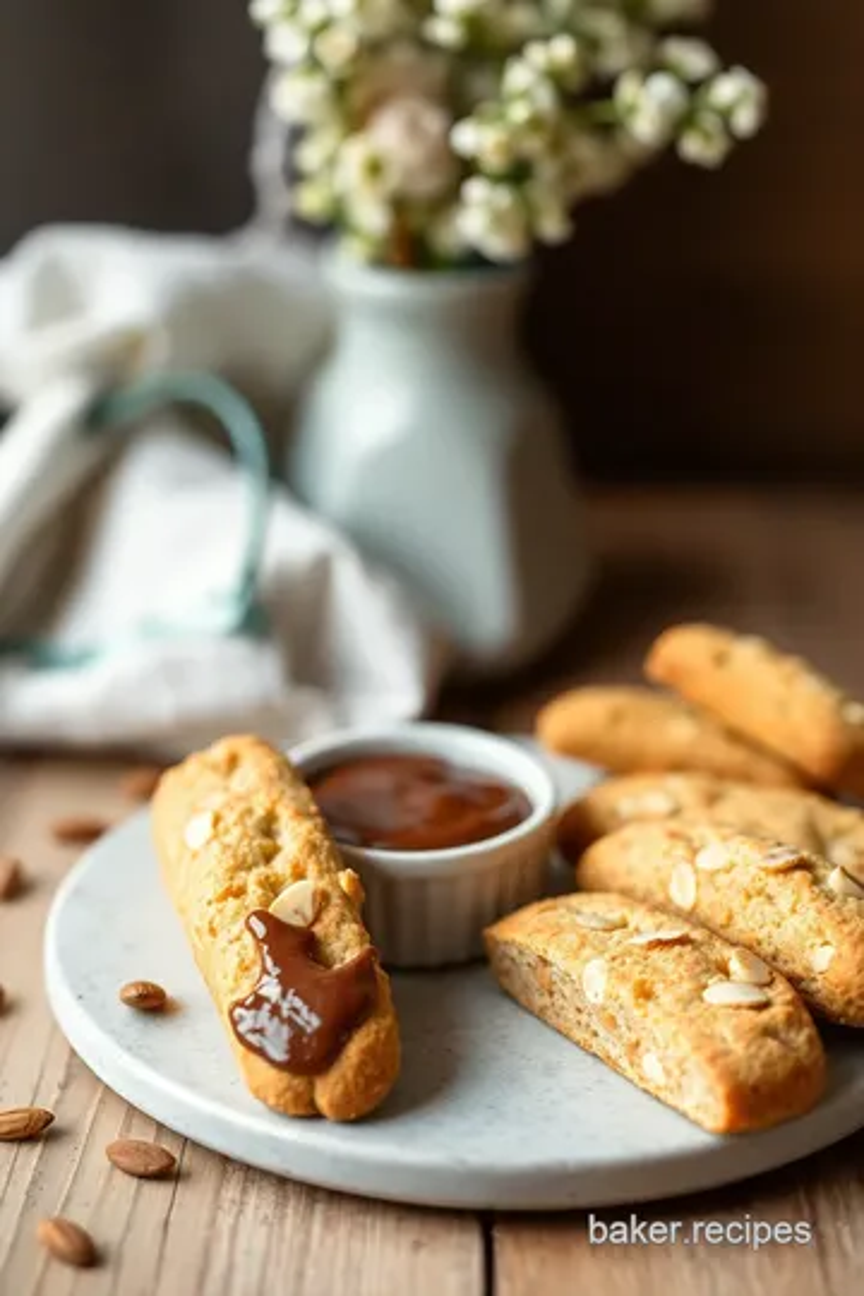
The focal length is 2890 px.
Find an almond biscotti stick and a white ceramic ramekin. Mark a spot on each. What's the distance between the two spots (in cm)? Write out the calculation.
Almond biscotti stick: at (274, 930), depth ≈ 72.7 cm
White ceramic ramekin: at (454, 877), depth ≈ 78.5 cm
Gap in the image plane ≈ 4.7 cm
Depth gap = 78.5 - 72.7 = 5.8 cm
Total distance = sqrt(gap in the image plane^2 + depth gap^2) = sqrt(4.7^2 + 5.8^2) = 7.5 cm
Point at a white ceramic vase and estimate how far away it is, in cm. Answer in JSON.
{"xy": [447, 454], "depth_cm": 99.6}
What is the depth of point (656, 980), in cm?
71.8
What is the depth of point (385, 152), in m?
0.940
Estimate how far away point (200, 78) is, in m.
1.110
